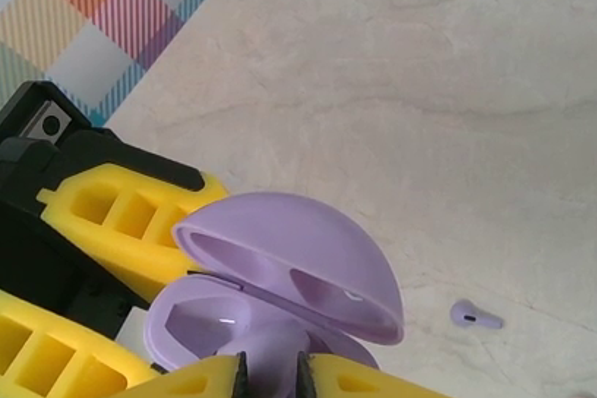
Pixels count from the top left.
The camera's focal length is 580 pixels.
### Suppose two copies of the small purple stemmed earbud located at (x=466, y=315) slid sideways at the same speed in opposite directions. Which way, left or right, is the one that exits the photo last going?
left

### Seen from the camera, does reaching the case lid from its left put the hand between the small purple stemmed earbud located at (x=466, y=315) and the case lid?
no

### In a top-to-bottom list of what's in the photo, would the small purple stemmed earbud located at (x=466, y=315) be placed ahead of the case lid?
no

### First claim: the small purple stemmed earbud located at (x=466, y=315) is nearer the camera than the case lid. Second claim: the case lid is nearer the camera than the small purple stemmed earbud located at (x=466, y=315). Which is false, the second claim or the first claim?
the first claim

